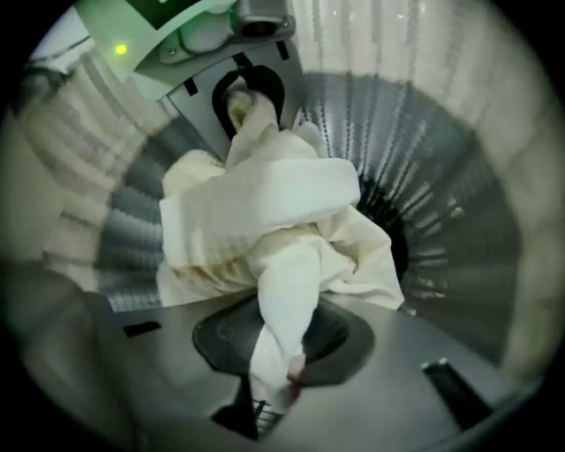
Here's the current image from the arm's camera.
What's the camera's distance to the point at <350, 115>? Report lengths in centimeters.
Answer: 14.2 cm.
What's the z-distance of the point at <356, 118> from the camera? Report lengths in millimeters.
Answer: 141 mm.
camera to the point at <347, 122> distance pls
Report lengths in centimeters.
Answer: 15.5 cm.
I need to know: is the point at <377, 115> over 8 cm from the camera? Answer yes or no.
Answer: Yes.
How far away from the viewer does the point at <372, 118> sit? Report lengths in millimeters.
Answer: 124 mm.
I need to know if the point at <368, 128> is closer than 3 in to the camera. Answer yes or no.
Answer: No.
